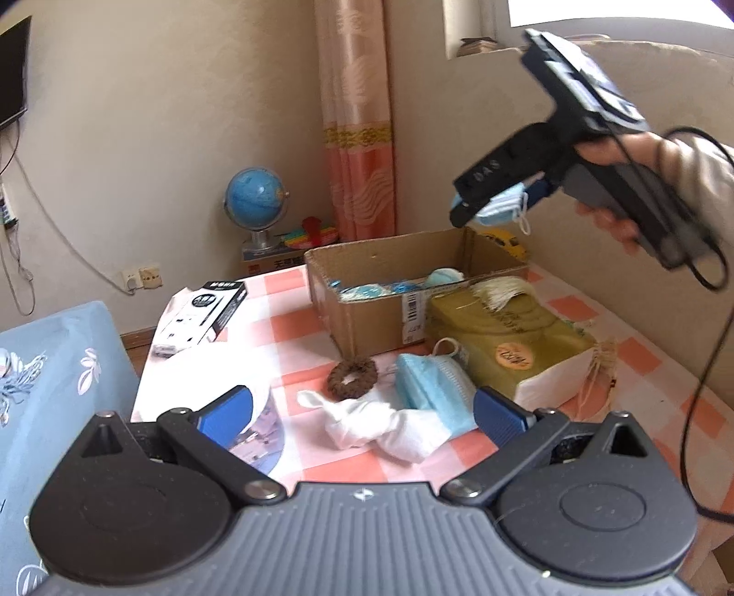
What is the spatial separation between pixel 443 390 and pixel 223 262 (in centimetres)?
119.6

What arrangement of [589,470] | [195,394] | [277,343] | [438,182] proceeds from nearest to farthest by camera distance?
[589,470] < [195,394] < [277,343] < [438,182]

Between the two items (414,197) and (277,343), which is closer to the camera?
(277,343)

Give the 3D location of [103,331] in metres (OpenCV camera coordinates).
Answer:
(-0.627, 0.055, 0.653)

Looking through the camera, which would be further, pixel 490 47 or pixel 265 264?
pixel 265 264

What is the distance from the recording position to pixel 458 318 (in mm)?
280

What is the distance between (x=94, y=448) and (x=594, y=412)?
33.3 centimetres

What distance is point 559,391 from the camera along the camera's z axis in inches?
9.33

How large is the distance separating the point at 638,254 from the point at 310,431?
1.387 ft

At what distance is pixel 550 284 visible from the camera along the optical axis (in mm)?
443

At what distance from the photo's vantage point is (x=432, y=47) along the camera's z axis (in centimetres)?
57.6

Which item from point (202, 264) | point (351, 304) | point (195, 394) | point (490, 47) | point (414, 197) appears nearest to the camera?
point (195, 394)

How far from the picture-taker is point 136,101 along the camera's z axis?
0.84m

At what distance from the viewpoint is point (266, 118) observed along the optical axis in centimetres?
106.4

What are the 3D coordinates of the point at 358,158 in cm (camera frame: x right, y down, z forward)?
(-1.0, -39.7, 84.9)

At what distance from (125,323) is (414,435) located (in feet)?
4.71

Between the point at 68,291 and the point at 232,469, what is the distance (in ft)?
5.04

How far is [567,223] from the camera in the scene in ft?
1.39

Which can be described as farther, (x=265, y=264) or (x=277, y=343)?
(x=265, y=264)

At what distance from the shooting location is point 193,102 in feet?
3.07

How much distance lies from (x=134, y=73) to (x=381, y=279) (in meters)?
1.20

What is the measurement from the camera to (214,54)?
869mm

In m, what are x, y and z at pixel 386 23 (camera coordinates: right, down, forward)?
(0.066, -0.788, 0.697)
